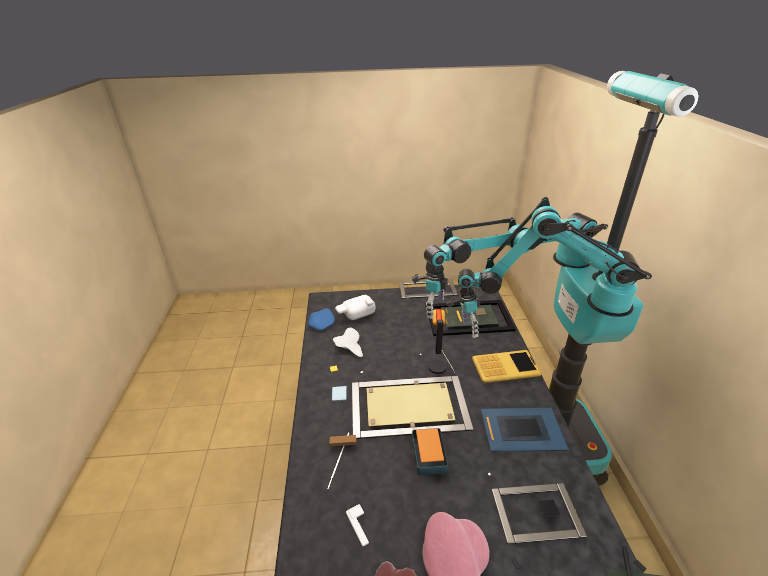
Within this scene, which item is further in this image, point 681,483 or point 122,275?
point 122,275

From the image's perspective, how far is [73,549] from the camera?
222.1 centimetres

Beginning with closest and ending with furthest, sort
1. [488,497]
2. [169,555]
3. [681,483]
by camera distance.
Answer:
[488,497] → [681,483] → [169,555]

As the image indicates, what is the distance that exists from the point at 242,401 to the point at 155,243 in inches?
66.47

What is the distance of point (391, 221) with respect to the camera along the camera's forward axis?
12.653 ft

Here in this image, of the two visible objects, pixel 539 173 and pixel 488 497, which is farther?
pixel 539 173

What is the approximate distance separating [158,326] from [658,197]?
3.690 meters

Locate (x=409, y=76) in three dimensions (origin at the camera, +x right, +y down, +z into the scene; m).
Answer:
(0.188, -1.558, 3.215)

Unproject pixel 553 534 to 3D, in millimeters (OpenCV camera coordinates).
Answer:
(584, 850, 1504)

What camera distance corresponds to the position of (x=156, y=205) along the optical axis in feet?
11.879

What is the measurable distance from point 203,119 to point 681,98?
3.062m

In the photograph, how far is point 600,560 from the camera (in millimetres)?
1443

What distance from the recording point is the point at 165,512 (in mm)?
2372

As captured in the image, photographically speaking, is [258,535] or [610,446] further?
[610,446]

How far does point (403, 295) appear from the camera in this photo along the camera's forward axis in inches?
106.55

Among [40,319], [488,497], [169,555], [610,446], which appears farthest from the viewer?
[610,446]

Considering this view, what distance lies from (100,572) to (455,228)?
92.94 inches

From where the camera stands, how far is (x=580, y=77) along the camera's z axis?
2779 mm

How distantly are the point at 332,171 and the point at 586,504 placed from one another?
9.439 feet

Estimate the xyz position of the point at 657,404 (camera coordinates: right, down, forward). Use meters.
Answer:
(1.343, 0.572, 2.143)

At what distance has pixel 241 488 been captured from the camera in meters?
2.480

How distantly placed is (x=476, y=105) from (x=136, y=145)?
262.9cm

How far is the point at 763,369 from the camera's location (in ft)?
5.119
